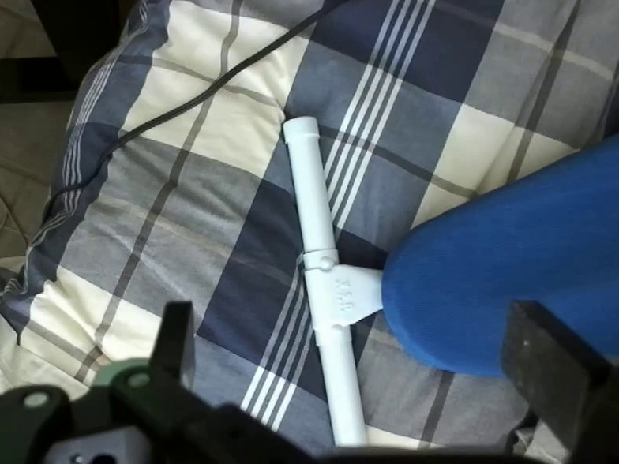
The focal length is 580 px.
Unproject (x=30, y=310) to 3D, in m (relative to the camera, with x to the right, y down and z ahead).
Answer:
(-0.257, 0.072, 0.507)

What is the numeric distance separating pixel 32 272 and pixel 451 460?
527mm

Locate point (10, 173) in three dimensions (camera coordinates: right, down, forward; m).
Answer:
(-0.621, -0.123, 1.149)

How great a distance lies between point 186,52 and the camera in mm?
576

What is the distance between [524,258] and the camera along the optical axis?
20.31 inches

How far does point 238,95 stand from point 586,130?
33.6 cm

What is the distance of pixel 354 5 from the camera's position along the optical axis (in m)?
0.580

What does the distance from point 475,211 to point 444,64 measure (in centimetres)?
15.7

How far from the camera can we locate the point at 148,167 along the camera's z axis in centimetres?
53.7

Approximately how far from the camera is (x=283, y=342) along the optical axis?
0.506m

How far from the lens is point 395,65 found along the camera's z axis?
57.5 centimetres

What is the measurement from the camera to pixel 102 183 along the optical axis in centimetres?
55.3

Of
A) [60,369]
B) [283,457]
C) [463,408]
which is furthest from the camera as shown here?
[463,408]

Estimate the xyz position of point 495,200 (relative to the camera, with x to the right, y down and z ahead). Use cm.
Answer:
(15.9, -2.6, 52.3)

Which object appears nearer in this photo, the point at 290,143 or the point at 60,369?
the point at 60,369

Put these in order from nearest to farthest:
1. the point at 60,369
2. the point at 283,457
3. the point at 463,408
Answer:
1. the point at 283,457
2. the point at 60,369
3. the point at 463,408

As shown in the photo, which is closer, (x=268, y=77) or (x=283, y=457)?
(x=283, y=457)

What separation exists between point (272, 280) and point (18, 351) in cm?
24.0

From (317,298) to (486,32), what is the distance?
0.309 m

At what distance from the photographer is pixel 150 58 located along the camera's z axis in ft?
1.918

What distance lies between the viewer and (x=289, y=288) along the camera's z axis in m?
0.516

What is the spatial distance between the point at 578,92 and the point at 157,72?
41.2 centimetres

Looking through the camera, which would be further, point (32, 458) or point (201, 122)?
point (201, 122)
